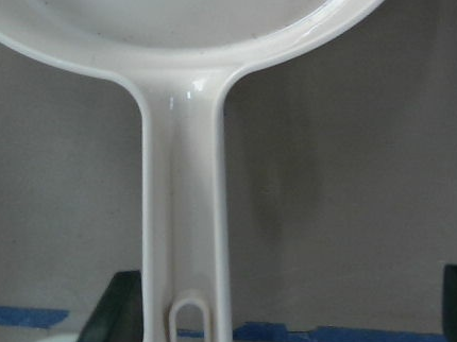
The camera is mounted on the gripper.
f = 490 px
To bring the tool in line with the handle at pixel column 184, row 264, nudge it left.
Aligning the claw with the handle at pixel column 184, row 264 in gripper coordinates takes 2 inches to the left and 1 inch down.
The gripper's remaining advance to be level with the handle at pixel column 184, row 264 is 2 inches.
